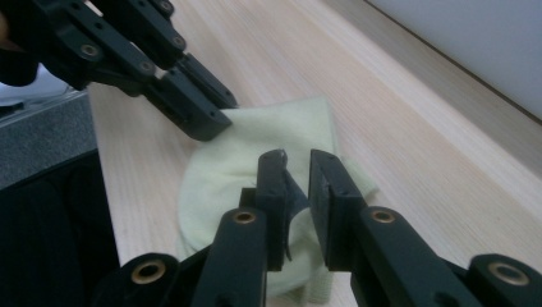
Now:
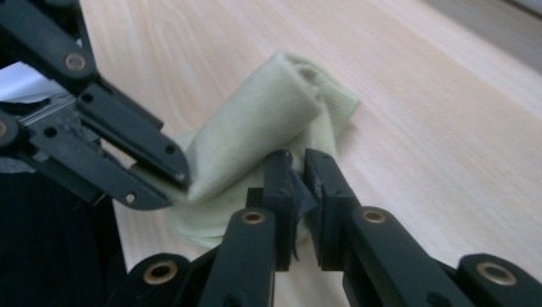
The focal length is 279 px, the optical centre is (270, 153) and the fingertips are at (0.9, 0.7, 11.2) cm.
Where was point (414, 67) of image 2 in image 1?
[393, 124]
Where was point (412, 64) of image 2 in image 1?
[391, 121]
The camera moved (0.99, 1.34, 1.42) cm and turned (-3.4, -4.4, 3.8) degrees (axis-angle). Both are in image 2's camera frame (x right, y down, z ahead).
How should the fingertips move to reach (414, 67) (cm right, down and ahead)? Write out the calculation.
Same point in image 1: (393, 124)
Lens distortion: small
Corrected for the turn = (393, 124) rotated by (3.4, 4.4, -3.8) degrees = (418, 96)
Disparity in y = 96 − 67 = 29 px
Pixels from centre = 96 − 153 = -57 px
Depth = (focal length × move down − pixels from centre × move ahead) ÷ disparity = (279 × 1.34 − (-57) × 1.42) ÷ 29 = (373.86 − (-80.94)) ÷ 29 = 454.8 ÷ 29 = 15.7 cm
Right of the camera = (x − centre x) × depth ÷ focal length = (414 − 270) × 15.7 ÷ 279 = 8.1 cm
Down from the camera = (y − centre y) × depth ÷ focal length = (67 − 153) × 15.7 ÷ 279 = -4.8 cm
From the fingertips = (right, down, depth) − fingertips = (8.1, -4.8, 15.7) − (0.9, 0.7, 11.2) = (7.2, -5.5, 4.5) cm
Would closing now pinch that exact spot? no
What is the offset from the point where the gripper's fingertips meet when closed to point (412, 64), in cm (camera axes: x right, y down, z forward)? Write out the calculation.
Same point in image 1: (391, 121)
Lens distortion: small
Corrected for the turn = (391, 121) rotated by (3.4, 4.4, -3.8) degrees = (416, 93)
Disparity in y = 93 − 64 = 29 px
Pixels from centre = 93 − 153 = -60 px
Depth = (focal length × move down − pixels from centre × move ahead) ÷ disparity = (279 × 1.34 − (-60) × 1.42) ÷ 29 = (373.86 − (-85.2)) ÷ 29 = 459.06 ÷ 29 = 15.8 cm
Right of the camera = (x − centre x) × depth ÷ focal length = (412 − 270) × 15.8 ÷ 279 = 8.0 cm
Down from the camera = (y − centre y) × depth ÷ focal length = (64 − 153) × 15.8 ÷ 279 = -5.0 cm
From the fingertips = (right, down, depth) − fingertips = (8.0, -5.0, 15.8) − (0.9, 0.7, 11.2) = (7.1, -5.7, 4.6) cm
Would closing now pinch that exact spot? no
